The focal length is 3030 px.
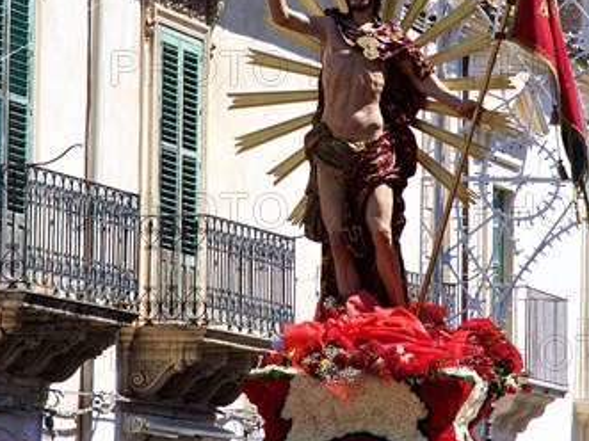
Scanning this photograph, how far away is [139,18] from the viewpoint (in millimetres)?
23019

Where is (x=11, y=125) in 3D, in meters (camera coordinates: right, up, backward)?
(-1.97, 0.66, -21.05)

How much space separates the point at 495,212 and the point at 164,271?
326cm

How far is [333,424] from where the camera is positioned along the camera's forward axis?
10.8 m

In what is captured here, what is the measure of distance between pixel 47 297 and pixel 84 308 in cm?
54

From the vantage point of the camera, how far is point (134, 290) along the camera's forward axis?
71.5ft

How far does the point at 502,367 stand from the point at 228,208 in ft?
44.1

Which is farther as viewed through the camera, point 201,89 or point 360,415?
point 201,89

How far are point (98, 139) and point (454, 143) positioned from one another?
35.4 ft

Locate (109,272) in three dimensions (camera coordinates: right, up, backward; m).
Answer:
(-1.30, -0.37, -21.33)

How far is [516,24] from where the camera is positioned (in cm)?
1130

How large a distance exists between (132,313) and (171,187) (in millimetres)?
2317

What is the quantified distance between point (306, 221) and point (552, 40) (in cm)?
114

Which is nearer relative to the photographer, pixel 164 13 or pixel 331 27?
pixel 331 27

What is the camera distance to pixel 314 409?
10.8 metres

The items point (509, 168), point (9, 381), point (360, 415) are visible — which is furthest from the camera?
point (509, 168)

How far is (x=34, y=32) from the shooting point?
2141 centimetres

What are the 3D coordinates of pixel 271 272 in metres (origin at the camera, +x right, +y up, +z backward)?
(-0.18, -0.41, -23.86)

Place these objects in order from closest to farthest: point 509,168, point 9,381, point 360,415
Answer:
point 360,415, point 9,381, point 509,168

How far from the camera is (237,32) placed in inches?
962

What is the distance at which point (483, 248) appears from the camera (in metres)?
30.1

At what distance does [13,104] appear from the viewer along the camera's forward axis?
21099 millimetres

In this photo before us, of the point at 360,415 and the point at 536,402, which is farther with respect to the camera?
the point at 536,402
